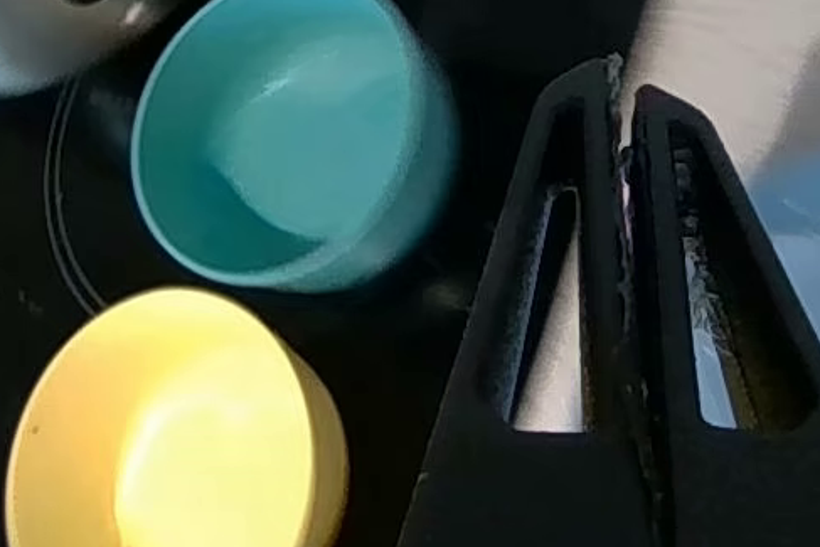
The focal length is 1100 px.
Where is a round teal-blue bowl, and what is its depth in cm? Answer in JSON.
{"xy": [293, 128], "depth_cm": 41.7}
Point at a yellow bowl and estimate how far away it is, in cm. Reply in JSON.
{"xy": [175, 482], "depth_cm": 39.5}
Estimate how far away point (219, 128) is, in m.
0.42
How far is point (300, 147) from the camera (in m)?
0.41
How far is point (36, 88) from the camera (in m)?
0.48
